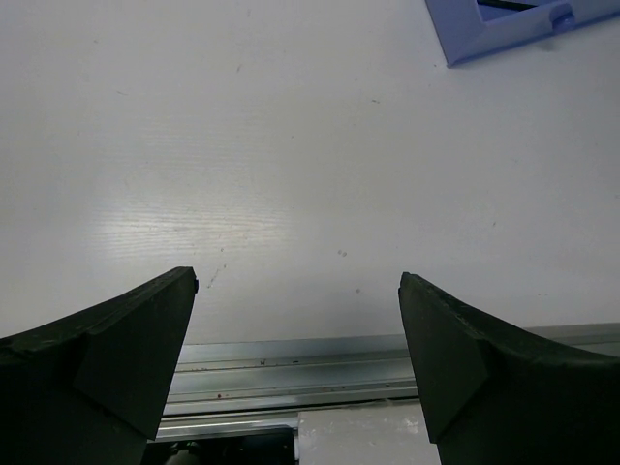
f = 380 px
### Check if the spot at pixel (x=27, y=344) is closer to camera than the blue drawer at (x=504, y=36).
Yep.

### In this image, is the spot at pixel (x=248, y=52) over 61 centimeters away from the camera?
Nope.

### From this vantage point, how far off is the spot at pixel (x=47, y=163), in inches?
14.1 inches.

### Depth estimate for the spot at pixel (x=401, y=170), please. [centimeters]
Around 39.0 centimeters.

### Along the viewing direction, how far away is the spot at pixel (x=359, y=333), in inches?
14.9 inches or so.

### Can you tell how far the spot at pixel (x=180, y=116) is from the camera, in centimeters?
Maybe 37.3 centimeters.

